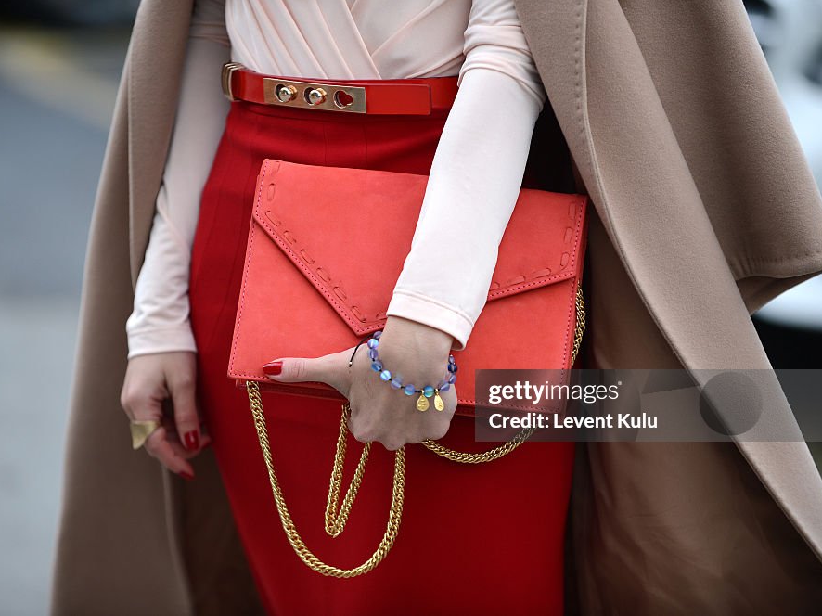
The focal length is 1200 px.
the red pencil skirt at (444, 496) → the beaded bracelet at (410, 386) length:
6.3 in.
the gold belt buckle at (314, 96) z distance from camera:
39.8 in.
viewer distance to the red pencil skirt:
40.4 in.
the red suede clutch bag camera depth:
38.1 in.
